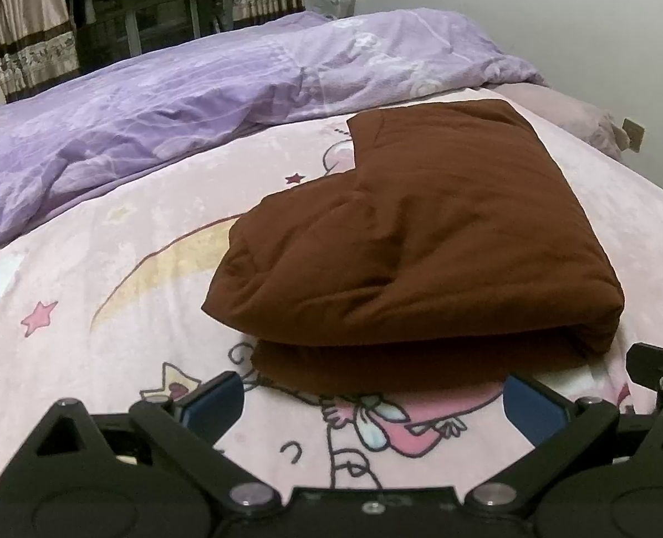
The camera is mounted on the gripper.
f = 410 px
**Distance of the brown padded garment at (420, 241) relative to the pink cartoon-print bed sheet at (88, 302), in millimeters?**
349 mm

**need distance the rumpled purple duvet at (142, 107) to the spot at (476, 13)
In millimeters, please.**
1454 mm

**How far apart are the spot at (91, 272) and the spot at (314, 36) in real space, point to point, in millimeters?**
727 mm

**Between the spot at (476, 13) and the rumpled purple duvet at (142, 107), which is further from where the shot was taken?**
the spot at (476, 13)

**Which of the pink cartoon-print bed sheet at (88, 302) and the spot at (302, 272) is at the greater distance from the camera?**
the pink cartoon-print bed sheet at (88, 302)

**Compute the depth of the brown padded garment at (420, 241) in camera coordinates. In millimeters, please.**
264 mm

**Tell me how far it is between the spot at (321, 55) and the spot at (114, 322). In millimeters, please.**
693 mm

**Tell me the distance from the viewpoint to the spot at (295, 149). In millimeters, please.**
600 mm

